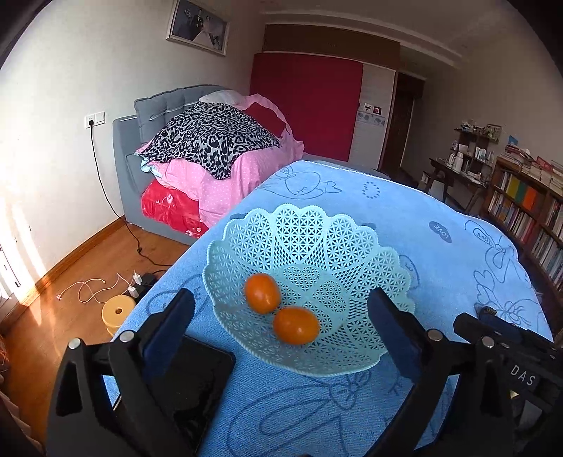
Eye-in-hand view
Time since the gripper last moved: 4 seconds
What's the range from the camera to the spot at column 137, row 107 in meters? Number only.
1.104
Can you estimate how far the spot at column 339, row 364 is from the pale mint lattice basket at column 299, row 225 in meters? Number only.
0.186
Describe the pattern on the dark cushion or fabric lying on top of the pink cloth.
Black and white speckled print
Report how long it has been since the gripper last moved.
4 seconds
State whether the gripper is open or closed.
The gripper is open.
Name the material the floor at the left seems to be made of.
Wood or wood-look laminate
